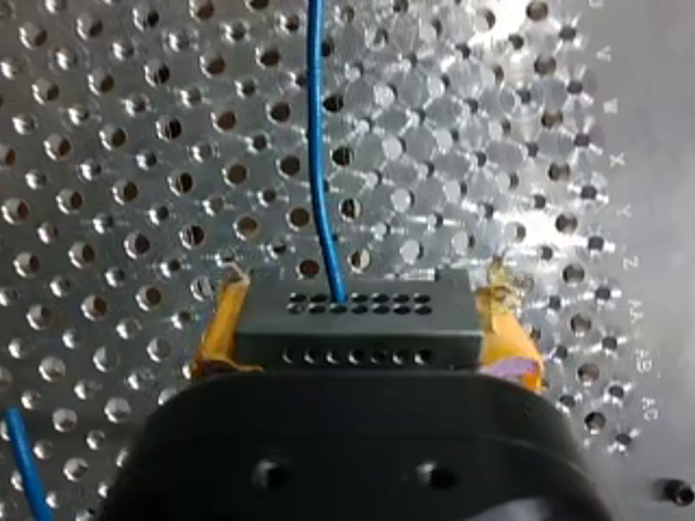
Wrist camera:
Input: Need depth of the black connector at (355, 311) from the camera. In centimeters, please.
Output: Roughly 11.2 cm.
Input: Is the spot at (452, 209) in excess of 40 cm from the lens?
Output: No.
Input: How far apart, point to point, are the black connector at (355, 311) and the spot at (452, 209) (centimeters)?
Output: Roughly 14.3 cm.
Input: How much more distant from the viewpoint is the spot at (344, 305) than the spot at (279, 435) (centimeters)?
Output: Roughly 3.7 cm.
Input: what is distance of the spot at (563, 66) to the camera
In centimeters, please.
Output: Roughly 24.5 cm.
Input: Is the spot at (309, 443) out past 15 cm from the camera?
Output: No.
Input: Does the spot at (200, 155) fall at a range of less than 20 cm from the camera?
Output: No.
